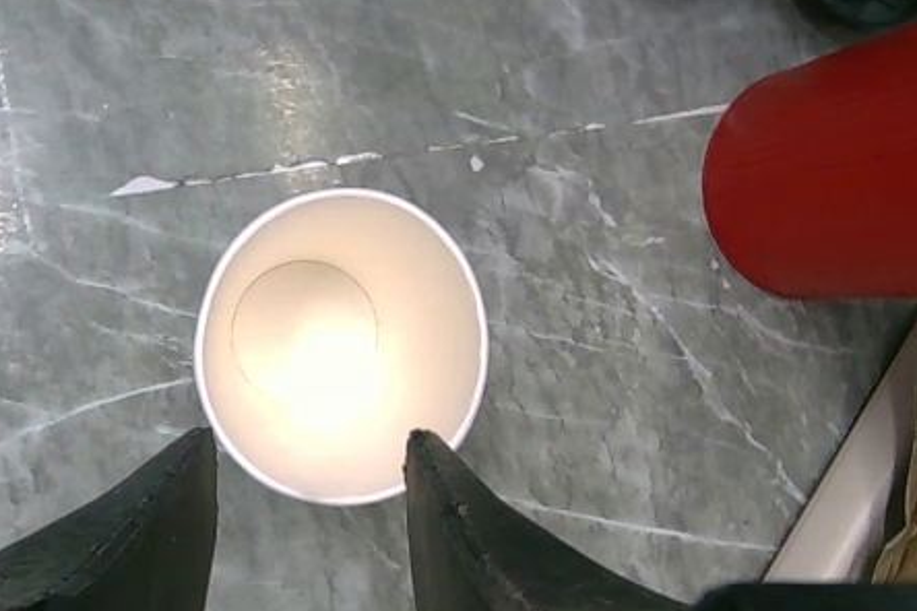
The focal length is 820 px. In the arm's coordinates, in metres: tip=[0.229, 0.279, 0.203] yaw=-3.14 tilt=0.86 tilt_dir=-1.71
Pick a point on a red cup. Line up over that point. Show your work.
Red cup: at (845, 162)
Going straight down, the gripper lands at: (259, 379)
Error right in the picture ≈ 0.205 m
Error up in the picture ≈ 0.082 m
Picture right, in the arm's axes = (cos(yaw), sin(yaw)) = (cos(-3.14), sin(-3.14)) = (-1.000, -0.002)
Picture up, in the arm's axes = (-sin(yaw), cos(yaw)) = (0.002, -1.000)
Move = error right · picture right + error up · picture up = 0.205 · (-1.000, -0.002) + 0.082 · (0.002, -1.000) = (-0.205, -0.082) m
Target = tip + move = (0.229, 0.279) + (-0.205, -0.082) = (0.024, 0.197) m
Length of the move = √((-0.205)² + (-0.082)²) = 0.221 m
Lined up before the move (within 0.02 m)? 0.221 ≥ 0.02, so no
